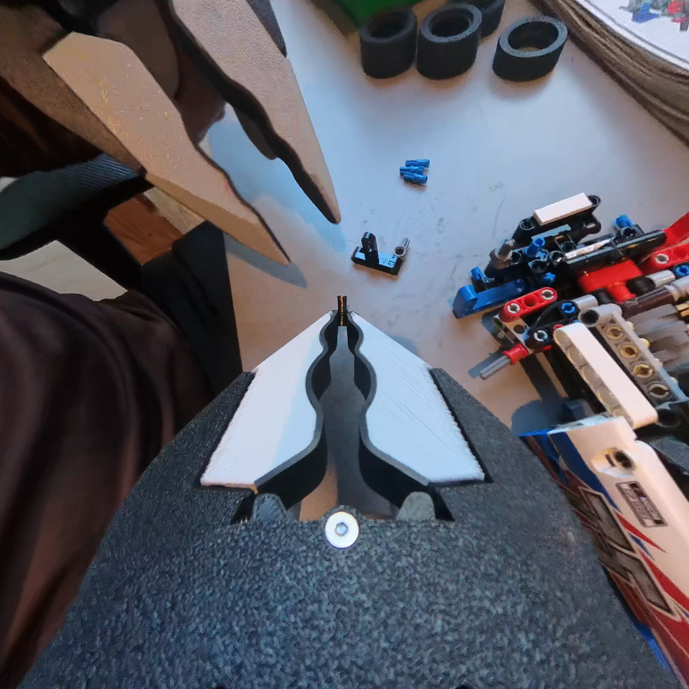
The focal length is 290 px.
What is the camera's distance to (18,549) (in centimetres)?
13.9

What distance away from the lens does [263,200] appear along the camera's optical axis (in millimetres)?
216

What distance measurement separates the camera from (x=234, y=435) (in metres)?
0.074

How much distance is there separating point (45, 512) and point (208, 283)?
216 millimetres

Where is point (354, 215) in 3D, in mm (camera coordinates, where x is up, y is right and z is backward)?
(87, 6, -197)

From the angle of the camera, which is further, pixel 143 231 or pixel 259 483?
pixel 143 231

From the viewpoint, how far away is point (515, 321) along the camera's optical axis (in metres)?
0.135

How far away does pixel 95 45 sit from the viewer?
0.098 metres

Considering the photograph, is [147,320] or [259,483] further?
[147,320]

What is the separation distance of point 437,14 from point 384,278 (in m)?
0.205

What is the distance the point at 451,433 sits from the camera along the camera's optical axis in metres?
0.075

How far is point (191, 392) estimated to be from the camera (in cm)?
24.1

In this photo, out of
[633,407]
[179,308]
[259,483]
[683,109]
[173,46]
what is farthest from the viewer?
[179,308]

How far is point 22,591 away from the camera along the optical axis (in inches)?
5.41

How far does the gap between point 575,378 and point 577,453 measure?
1.78 inches

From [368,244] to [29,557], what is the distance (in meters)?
0.234

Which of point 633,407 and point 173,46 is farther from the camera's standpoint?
point 173,46

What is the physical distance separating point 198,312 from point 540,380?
0.297m

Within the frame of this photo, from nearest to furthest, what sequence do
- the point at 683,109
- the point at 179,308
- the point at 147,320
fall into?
1. the point at 683,109
2. the point at 147,320
3. the point at 179,308

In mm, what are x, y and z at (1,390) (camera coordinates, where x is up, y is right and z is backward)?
(-24, -182, -154)

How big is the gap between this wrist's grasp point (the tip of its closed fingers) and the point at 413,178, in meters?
0.112

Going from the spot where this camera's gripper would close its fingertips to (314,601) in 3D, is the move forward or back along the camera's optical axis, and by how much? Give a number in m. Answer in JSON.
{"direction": "back", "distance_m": 0.110}

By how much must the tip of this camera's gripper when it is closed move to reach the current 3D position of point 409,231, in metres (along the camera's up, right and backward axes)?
(0.058, 0.042, -0.032)

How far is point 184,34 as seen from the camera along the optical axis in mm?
106

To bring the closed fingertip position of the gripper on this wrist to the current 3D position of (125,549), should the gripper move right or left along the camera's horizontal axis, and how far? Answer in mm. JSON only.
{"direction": "left", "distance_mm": 39}

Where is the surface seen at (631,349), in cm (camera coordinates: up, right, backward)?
(-0.2, 10.9, -10.9)

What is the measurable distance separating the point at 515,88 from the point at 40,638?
42.9 centimetres
